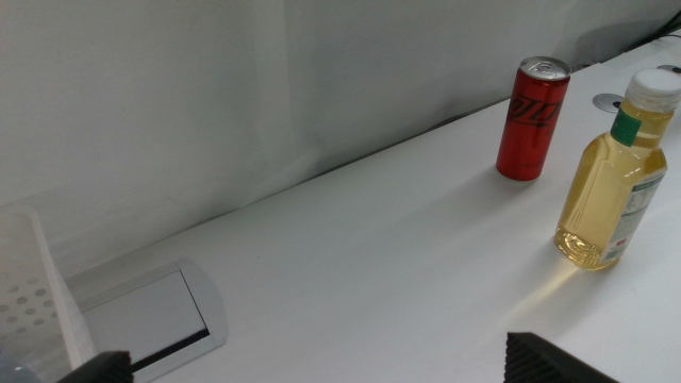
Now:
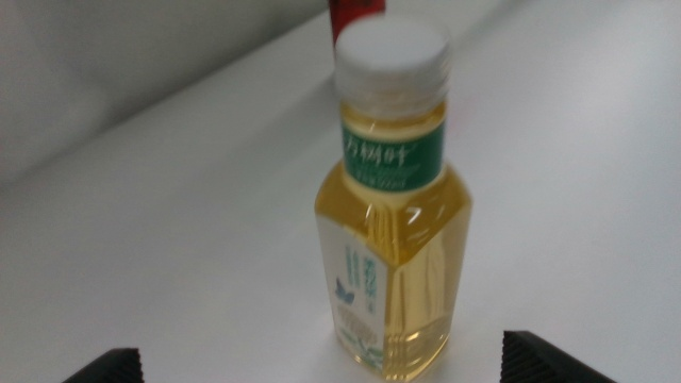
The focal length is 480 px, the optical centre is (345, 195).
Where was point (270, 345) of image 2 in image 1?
[424, 356]
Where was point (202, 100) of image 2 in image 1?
[393, 149]
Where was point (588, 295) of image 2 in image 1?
out of view
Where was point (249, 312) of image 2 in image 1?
[411, 327]
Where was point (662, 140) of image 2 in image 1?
out of view
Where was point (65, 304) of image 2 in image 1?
[284, 281]
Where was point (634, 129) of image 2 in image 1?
out of view
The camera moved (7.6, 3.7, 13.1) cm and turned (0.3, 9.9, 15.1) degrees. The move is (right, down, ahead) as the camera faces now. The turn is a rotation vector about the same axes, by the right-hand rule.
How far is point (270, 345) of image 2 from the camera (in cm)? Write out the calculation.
In image 1: (424, 356)
Lens distortion: small
With the camera's turn undone = (424, 356) rotated by (-0.3, -9.9, -15.1) degrees = (380, 341)
Parallax in x = 380 - 270 = 110 px
Pixels from centre = 380 - 345 = 35 px
Depth = (focal length * move right - pixels from centre * move ahead) / parallax = (480 * 7.6 - 35 * 13.1) / 110 = (3648 - 458.5) / 110 = 3189.5 / 110 = 29.0 cm
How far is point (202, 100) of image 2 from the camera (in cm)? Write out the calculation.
In image 1: (393, 149)
Lens distortion: small
With the camera's turn undone = (393, 149) rotated by (-0.3, -9.9, -15.1) degrees = (297, 152)
Parallax in x = 297 - 202 = 95 px
Pixels from centre = 297 - 345 = -48 px
Depth = (focal length * move right - pixels from centre * move ahead) / parallax = (480 * 7.6 - (-48) * 13.1) / 95 = (3648 - (-628.8)) / 95 = 4276.8 / 95 = 45.0 cm
